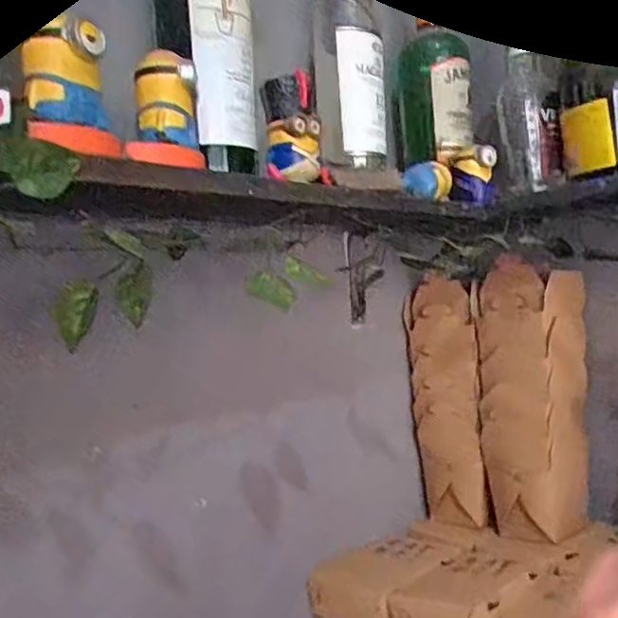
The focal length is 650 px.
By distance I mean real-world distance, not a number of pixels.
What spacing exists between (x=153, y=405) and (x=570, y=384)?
1.490ft

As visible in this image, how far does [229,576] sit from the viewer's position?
0.61 m

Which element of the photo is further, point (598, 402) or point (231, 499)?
point (598, 402)

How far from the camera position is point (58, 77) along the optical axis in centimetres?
34.5

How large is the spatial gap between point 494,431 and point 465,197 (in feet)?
0.86

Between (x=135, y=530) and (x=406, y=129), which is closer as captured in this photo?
(x=135, y=530)

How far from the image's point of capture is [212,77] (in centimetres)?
49.7

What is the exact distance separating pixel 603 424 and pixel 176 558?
502mm

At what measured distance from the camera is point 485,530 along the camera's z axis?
73.6 centimetres

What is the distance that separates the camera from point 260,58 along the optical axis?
62.1 centimetres

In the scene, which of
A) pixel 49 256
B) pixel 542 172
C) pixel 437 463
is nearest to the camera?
pixel 49 256

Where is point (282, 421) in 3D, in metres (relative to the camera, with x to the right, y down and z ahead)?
(-0.026, 0.112, 0.643)

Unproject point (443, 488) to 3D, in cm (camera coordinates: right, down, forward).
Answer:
(15.8, 21.1, 76.0)

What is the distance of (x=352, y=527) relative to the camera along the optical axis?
70.8cm

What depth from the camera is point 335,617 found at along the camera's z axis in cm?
63.8

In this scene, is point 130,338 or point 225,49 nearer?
point 130,338

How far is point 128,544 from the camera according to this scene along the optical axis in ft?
1.71

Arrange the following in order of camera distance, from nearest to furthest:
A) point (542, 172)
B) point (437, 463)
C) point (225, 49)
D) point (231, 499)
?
point (225, 49) < point (231, 499) < point (542, 172) < point (437, 463)

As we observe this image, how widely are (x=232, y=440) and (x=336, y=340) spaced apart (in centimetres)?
16.5

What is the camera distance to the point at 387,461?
2.439 ft

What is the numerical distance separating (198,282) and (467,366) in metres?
0.37

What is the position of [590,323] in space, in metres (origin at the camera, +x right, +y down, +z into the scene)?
(0.323, 0.017, 0.742)

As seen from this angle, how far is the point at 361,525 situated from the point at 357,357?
186 millimetres
